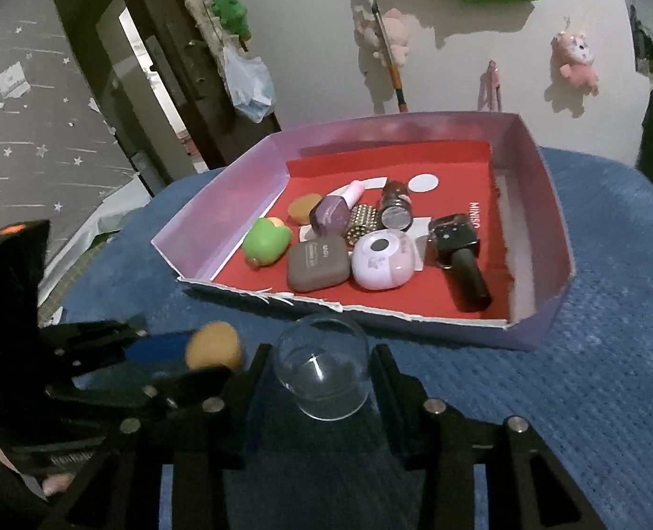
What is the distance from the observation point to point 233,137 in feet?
2.730

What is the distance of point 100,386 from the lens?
21.9 cm

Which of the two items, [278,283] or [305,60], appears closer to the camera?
[278,283]

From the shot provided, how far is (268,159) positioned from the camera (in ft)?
1.209

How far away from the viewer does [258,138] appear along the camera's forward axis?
3.517 feet

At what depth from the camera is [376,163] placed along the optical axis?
1.054 ft

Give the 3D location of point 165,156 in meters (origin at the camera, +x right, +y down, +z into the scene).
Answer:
(-1.329, -0.917, 2.005)

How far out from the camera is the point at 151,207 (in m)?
0.572

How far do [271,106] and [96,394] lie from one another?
3.168ft

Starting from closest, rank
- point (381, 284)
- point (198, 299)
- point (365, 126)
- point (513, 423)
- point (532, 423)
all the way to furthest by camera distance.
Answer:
point (513, 423) < point (532, 423) < point (381, 284) < point (198, 299) < point (365, 126)

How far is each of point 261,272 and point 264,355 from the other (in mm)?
161

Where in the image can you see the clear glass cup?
[322,371]

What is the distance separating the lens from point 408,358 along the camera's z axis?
0.533 feet

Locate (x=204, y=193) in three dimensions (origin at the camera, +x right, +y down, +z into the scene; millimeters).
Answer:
(-134, -80, 292)

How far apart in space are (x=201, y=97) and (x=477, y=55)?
0.983 metres

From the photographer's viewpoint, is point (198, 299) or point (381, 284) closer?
point (381, 284)

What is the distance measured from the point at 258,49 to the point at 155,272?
130.4 centimetres

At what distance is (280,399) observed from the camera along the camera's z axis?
167 mm
